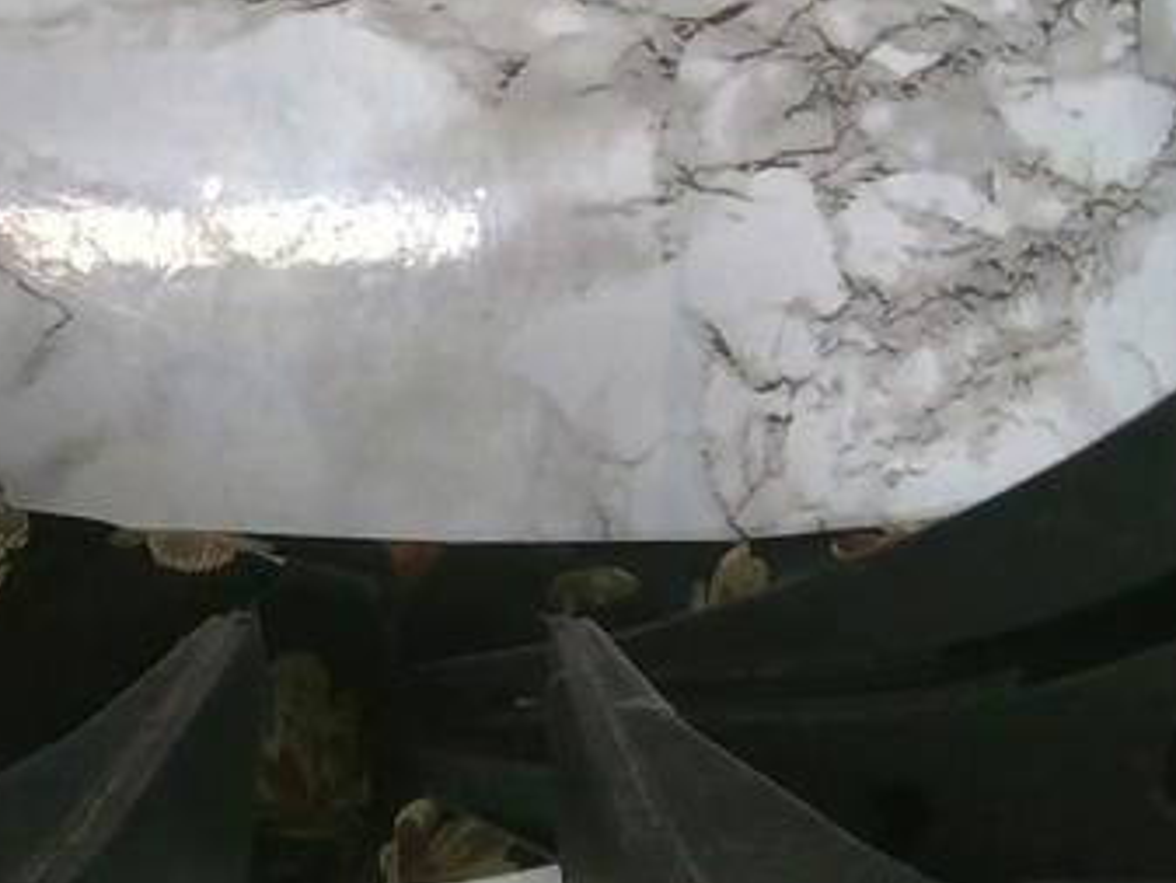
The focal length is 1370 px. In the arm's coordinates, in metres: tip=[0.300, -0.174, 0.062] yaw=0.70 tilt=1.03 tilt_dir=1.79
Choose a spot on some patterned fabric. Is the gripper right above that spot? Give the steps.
Patterned fabric: pixel (15, 619)
Spot straight below the gripper: (226, 621)
Error right in the image ≈ -0.027 m
Error up in the image ≈ 0.002 m
Image right, in the arm's axes = (cos(yaw), sin(yaw)) = (cos(0.70), sin(0.70)) = (0.765, 0.644)
Image up, in the arm's axes = (-sin(yaw), cos(yaw)) = (-0.644, 0.765)
Move = error right × image right + error up × image up = -0.027 × (0.765, 0.644) + 0.002 × (-0.644, 0.765) = (-0.022, -0.016) m
Goal = tip + move = (0.300, -0.174) + (-0.022, -0.016) = (0.278, -0.190) m
Length of the move = √((-0.022)² + (-0.016)²) = 0.027 m
Lined up (within 0.02 m)? 0.027 ≥ 0.02, so no
